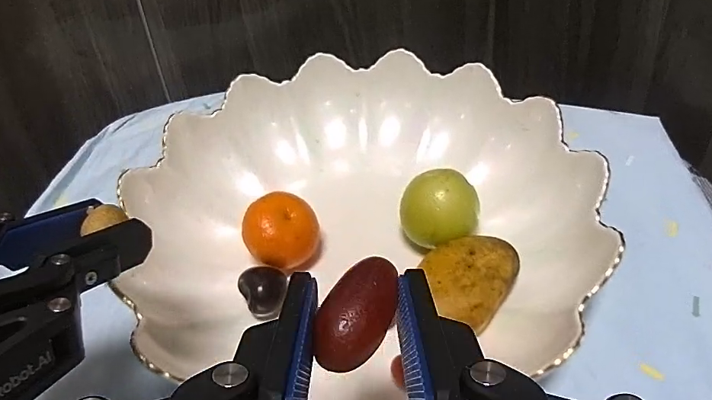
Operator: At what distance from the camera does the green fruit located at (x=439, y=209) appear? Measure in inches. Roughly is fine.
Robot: Depth: 10 in.
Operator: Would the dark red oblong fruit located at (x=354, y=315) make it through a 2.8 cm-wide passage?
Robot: Yep.
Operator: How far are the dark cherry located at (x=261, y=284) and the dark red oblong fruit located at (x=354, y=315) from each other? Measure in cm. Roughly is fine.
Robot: I get 15 cm.
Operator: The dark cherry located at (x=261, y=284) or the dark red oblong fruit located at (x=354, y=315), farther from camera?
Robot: The dark cherry is farther.
